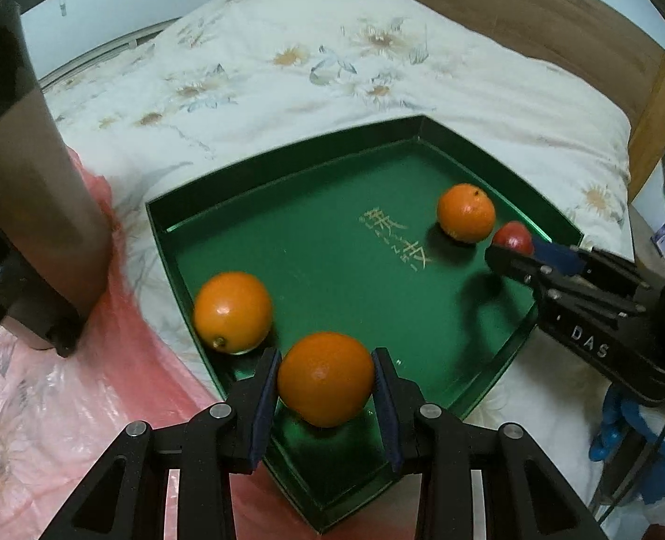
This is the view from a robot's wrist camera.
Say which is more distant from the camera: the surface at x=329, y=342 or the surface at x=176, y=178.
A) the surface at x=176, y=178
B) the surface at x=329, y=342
A

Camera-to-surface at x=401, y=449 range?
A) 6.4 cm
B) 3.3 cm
A

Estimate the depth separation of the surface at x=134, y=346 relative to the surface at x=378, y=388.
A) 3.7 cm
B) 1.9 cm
A

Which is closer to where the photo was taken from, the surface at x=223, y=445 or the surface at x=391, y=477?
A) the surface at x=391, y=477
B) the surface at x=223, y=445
B

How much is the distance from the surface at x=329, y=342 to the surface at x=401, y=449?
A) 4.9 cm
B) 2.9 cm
A

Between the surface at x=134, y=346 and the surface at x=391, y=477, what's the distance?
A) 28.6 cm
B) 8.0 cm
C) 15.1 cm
C

